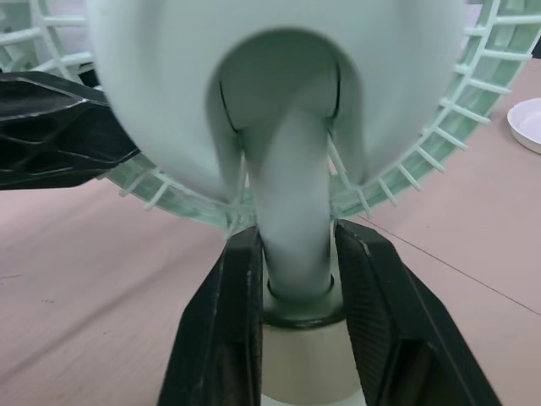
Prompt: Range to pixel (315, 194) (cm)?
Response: 7.7

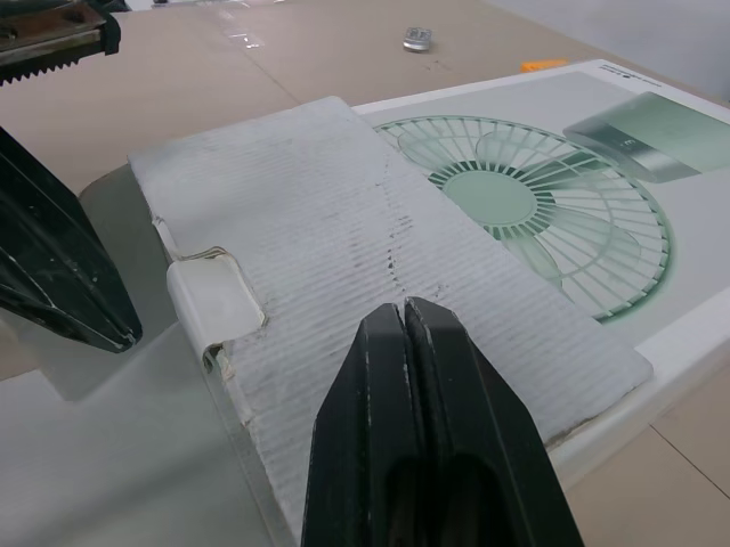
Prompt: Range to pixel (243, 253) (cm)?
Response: 12.0

